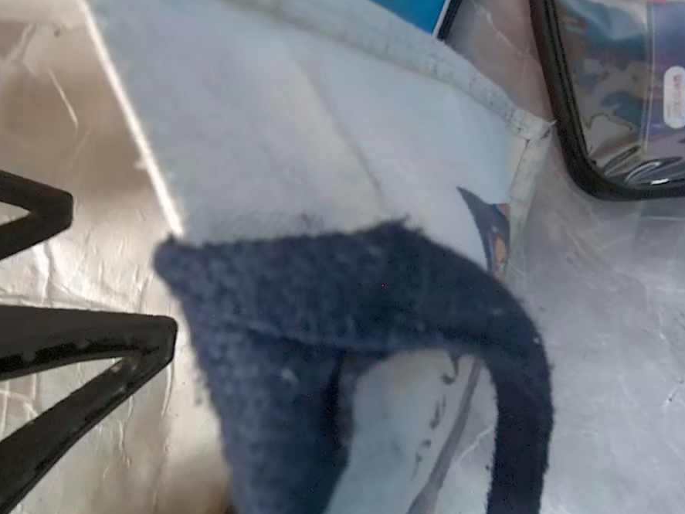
Comparing the spot at pixel 178,281 with the spot at pixel 28,195, the nearer to the camera is the spot at pixel 178,281.
In this image, the depth of the spot at pixel 673,250 is roughly 305mm.
The spot at pixel 185,212 and the spot at pixel 132,339 differ in depth, and the closer of them is the spot at pixel 185,212.
From the viewpoint of this photo, the spot at pixel 547,15 is 329mm away.
The distance from the spot at pixel 132,339 to the spot at pixel 28,195 is 87mm.
Measured from the camera, the spot at pixel 636,69 is 309mm away.
